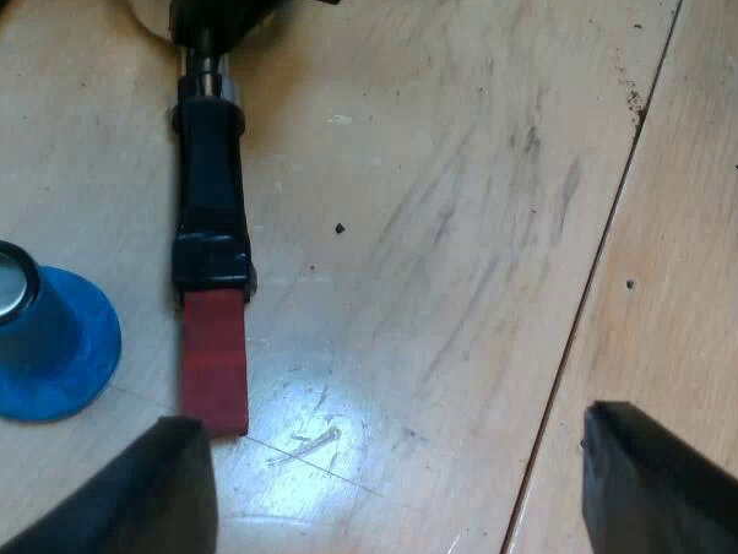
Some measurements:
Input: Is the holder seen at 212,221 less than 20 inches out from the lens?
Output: yes
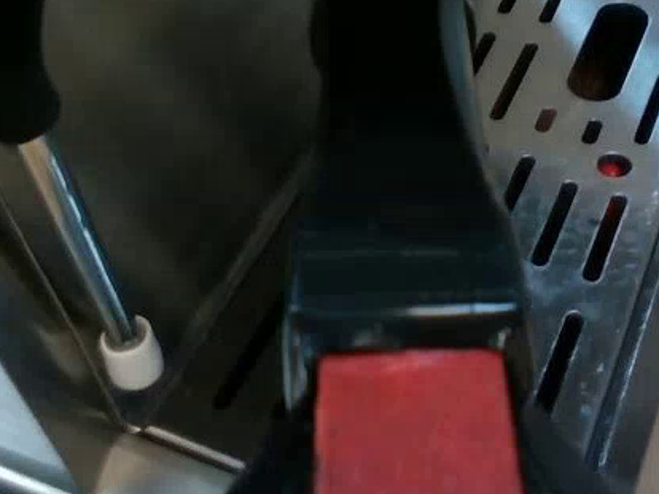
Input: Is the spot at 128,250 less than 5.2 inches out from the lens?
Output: no
